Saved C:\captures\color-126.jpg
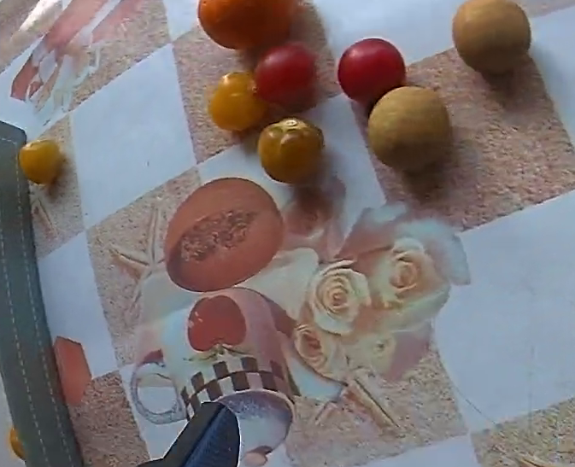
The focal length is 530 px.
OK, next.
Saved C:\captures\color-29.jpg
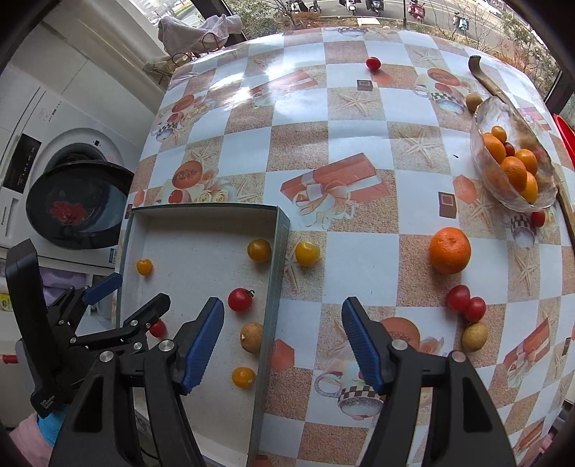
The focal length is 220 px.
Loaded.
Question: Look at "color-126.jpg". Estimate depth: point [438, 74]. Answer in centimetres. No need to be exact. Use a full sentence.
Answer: Looking through the camera, point [438, 74] is about 17 centimetres away.

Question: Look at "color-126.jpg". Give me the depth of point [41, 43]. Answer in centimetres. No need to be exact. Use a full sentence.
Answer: The distance from the camera to point [41, 43] is 26 centimetres.

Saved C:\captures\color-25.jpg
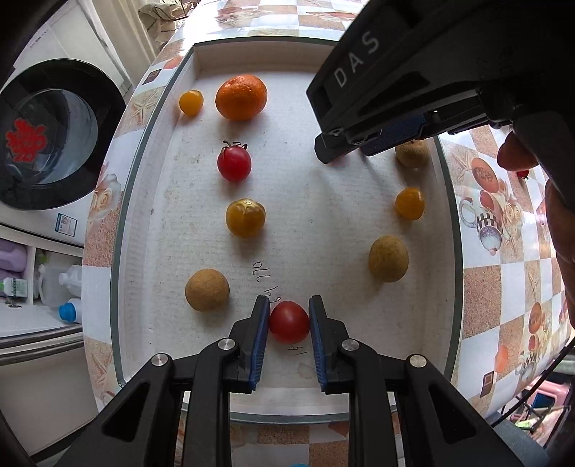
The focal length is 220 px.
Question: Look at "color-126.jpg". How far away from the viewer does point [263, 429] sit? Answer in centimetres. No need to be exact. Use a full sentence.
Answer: In camera coordinates, point [263, 429] has a depth of 18 centimetres.

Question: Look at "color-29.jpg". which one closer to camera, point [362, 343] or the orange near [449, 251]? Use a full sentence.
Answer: Comparing point [362, 343] with the orange near [449, 251], the nearer to the camera is point [362, 343].

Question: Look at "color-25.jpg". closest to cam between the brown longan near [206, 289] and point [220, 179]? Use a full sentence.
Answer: Of the brown longan near [206, 289] and point [220, 179], nearest the camera position is the brown longan near [206, 289].

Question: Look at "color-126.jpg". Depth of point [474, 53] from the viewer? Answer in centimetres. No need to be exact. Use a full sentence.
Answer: The camera depth at point [474, 53] is 15 centimetres.

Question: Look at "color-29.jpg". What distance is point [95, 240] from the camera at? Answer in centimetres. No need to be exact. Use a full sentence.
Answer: In camera coordinates, point [95, 240] has a depth of 64 centimetres.

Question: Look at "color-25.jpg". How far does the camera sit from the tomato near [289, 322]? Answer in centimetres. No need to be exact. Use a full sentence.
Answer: The range from the camera to the tomato near [289, 322] is 11 centimetres.

